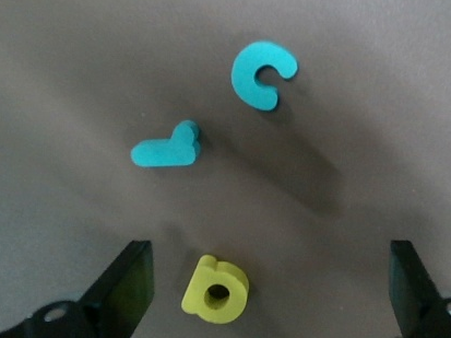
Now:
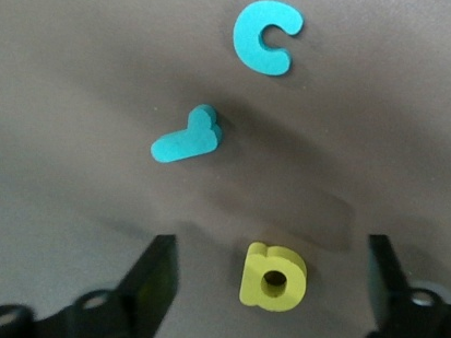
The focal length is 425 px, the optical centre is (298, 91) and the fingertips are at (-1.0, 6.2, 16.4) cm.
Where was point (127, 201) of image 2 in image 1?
[95, 196]
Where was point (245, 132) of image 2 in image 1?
[222, 153]
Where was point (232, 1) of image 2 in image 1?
[237, 35]
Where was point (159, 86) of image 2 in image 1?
[152, 95]
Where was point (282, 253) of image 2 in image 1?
[230, 269]
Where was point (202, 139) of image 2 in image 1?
[182, 152]
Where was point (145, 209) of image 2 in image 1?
[112, 207]
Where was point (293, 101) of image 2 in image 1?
[273, 134]
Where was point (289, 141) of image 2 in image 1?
[261, 169]
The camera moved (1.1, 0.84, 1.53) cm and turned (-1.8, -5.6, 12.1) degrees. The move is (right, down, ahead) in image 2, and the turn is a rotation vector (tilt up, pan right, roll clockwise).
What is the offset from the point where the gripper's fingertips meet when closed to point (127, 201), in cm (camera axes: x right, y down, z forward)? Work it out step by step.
Same point in image 1: (95, 196)
Lens distortion: small
Corrected for the turn = (95, 196) rotated by (1.8, 5.6, -12.1) degrees = (169, 212)
Parallax in x = 169 − 127 = 42 px
Pixels from centre = 169 − 298 = -129 px
Depth = (focal length × move right − pixels from centre × move ahead) / parallax = (425 × 1.1 − (-129) × 1.53) / 42 = (467.5 − (-197.37)) / 42 = 664.87 / 42 = 15.8 cm
Right of the camera = (x − centre x) × depth / focal length = (127 − 298) × 15.8 / 425 = -6.4 cm
Down from the camera = (y − centre y) × depth / focal length = (201 − 91) × 15.8 / 425 = 4.1 cm
Offset = (right, down, depth) − fingertips = (-6.4, 4.1, 15.8) − (-1.0, 6.2, 16.4) = (-5.4, -2.1, -0.6) cm
Between the fingers? no
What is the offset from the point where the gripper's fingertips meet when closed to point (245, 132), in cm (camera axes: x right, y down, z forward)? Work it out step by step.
Same point in image 1: (222, 153)
Lens distortion: small
Corrected for the turn = (222, 153) rotated by (1.8, 5.6, -12.1) degrees = (277, 149)
Parallax in x = 277 − 245 = 32 px
Pixels from centre = 277 − 298 = -21 px
Depth = (focal length × move right − pixels from centre × move ahead) / parallax = (425 × 1.1 − (-21) × 1.53) / 32 = (467.5 − (-32.13)) / 32 = 499.63 / 32 = 15.6 cm
Right of the camera = (x − centre x) × depth / focal length = (245 − 298) × 15.6 / 425 = -1.9 cm
Down from the camera = (y − centre y) × depth / focal length = (132 − 91) × 15.6 / 425 = 1.5 cm
Offset = (right, down, depth) − fingertips = (-1.9, 1.5, 15.6) − (-1.0, 6.2, 16.4) = (-0.9, -4.7, -0.8) cm
Between the fingers? no
